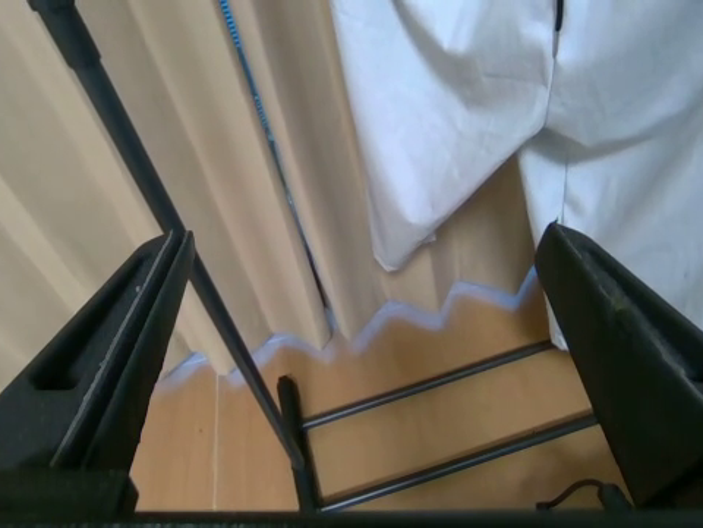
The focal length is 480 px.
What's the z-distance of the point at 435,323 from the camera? 40.1 inches
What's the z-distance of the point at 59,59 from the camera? 22.1 inches
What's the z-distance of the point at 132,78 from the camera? 24.6 inches
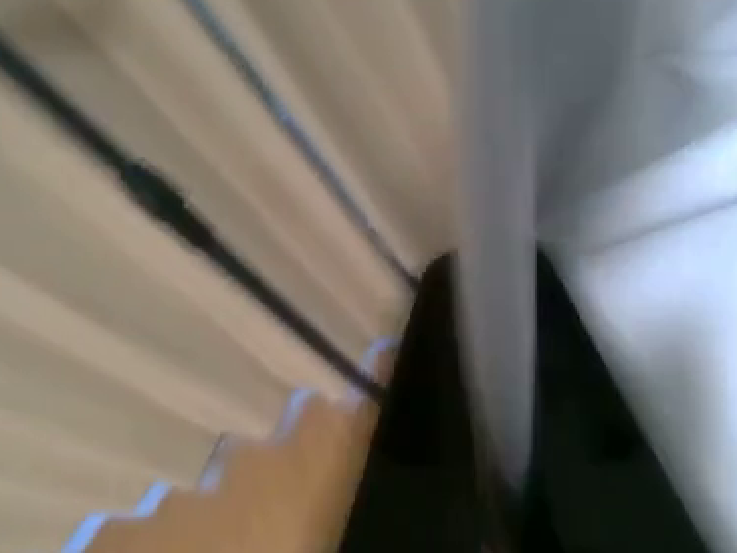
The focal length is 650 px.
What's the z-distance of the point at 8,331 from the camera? 37.4 inches
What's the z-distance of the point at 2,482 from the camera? 44.4 inches
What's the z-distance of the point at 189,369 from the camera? 42.1 inches
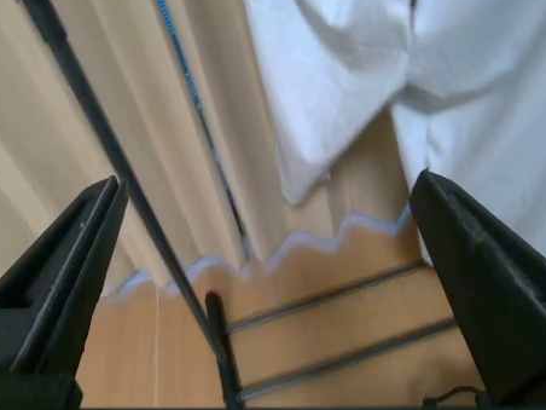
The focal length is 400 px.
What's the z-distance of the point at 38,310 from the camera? 3.7 inches
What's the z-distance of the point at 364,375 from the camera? 32.2 inches
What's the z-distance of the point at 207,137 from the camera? 30.8 inches
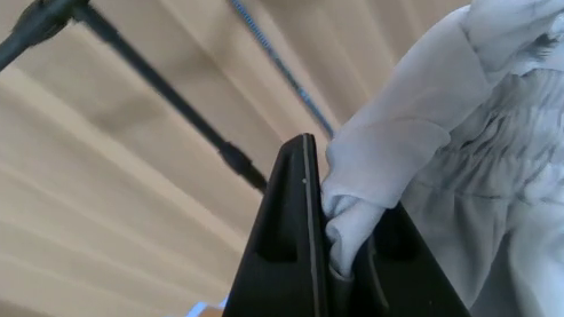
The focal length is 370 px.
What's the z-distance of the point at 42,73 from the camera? 26.7 inches
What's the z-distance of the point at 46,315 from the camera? 52.5 inches
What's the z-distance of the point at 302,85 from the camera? 30.1 inches
